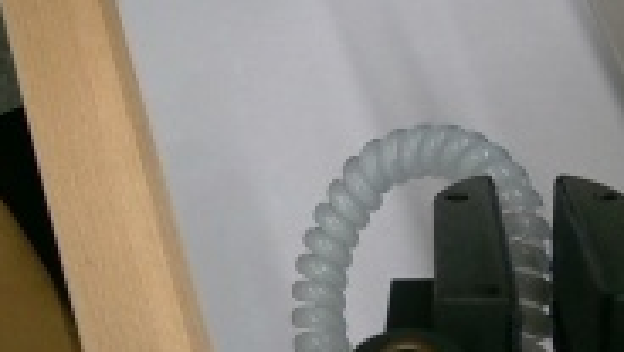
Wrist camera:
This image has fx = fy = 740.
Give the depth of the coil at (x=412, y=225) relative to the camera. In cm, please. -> 21.2 centimeters
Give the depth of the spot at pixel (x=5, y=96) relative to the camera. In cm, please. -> 106.4 centimeters
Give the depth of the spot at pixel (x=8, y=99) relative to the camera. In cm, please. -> 106.1 centimeters
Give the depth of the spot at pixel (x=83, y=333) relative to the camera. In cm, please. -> 23.9 centimeters
